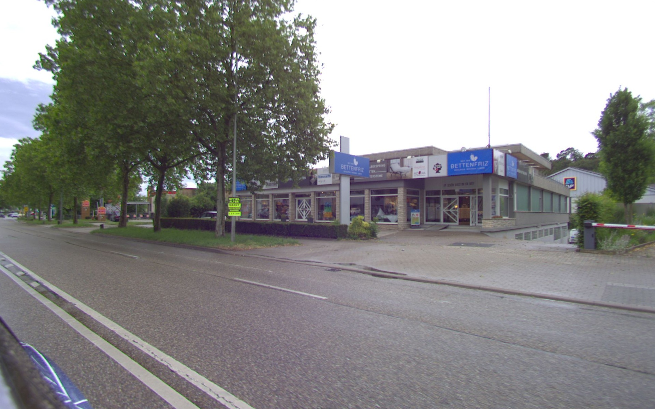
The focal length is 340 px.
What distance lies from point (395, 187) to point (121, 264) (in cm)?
1912

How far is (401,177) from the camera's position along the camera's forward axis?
2479 cm

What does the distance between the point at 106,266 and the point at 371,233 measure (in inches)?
502

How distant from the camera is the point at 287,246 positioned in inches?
632

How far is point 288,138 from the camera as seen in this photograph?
59.9ft

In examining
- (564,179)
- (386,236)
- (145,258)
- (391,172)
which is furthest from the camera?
(564,179)

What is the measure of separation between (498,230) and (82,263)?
21.9 metres

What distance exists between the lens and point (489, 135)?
69.7ft

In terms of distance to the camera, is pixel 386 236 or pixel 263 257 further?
pixel 386 236

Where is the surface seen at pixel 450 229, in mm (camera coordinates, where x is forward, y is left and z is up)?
(24498, -9207, -1855)

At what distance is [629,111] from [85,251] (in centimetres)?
2434

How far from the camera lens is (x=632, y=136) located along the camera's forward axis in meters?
14.5

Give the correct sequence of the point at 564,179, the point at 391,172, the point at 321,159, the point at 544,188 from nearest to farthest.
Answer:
the point at 321,159 < the point at 391,172 < the point at 544,188 < the point at 564,179

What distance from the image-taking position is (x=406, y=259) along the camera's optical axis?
11696 millimetres

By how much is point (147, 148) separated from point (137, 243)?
21.7 ft

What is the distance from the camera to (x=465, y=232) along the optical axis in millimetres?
22561

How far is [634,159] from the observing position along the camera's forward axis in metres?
14.6

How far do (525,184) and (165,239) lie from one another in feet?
90.0

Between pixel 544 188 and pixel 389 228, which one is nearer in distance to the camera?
pixel 389 228

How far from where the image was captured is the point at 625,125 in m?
14.6

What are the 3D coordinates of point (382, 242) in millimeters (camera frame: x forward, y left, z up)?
(17079, -3023, -1932)

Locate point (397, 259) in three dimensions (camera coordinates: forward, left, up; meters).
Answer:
(11.74, -2.58, -1.90)

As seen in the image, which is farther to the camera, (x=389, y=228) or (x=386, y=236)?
(x=389, y=228)
